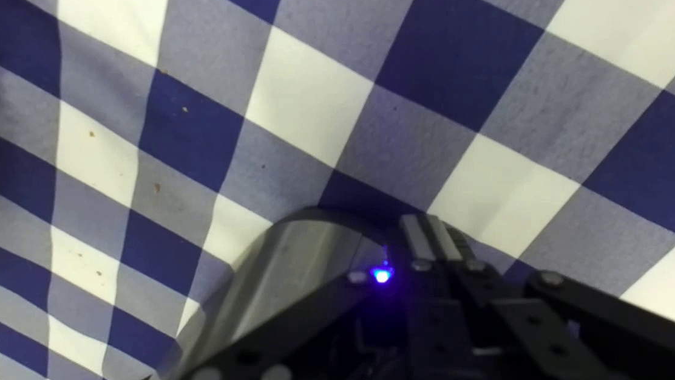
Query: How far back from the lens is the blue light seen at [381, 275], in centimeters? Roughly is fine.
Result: 12 cm
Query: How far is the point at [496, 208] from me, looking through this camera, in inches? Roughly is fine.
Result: 7 in
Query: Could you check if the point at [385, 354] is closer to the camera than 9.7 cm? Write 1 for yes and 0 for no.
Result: 0
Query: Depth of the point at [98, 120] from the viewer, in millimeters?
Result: 213 mm
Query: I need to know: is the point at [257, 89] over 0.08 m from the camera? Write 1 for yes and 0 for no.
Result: 1
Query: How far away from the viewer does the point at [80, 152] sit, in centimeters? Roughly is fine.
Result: 23 cm
